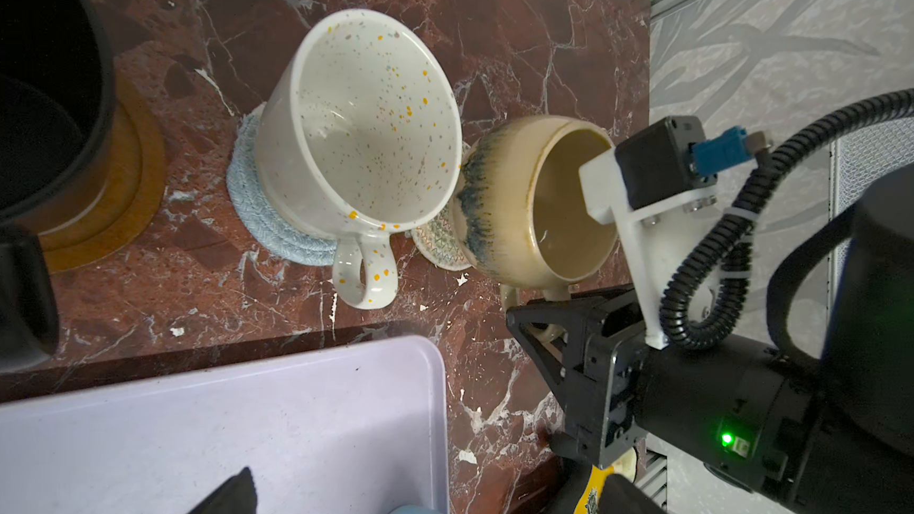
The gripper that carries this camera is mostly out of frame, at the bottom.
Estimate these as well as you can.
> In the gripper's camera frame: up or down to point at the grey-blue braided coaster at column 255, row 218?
up
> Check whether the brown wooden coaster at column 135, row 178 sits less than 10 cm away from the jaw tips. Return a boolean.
false
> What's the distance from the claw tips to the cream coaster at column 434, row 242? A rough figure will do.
approx. 22 cm
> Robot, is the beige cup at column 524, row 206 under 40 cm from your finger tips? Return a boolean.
true
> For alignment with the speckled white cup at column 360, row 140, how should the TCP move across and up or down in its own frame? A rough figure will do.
left by 4 cm; up by 6 cm
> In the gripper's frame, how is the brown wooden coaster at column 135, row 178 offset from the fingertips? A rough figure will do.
left by 14 cm; up by 5 cm; forward by 13 cm
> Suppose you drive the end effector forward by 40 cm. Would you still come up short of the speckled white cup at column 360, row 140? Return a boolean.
false
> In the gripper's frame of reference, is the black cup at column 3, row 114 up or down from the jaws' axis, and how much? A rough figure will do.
up by 8 cm
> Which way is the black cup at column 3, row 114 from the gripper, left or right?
left
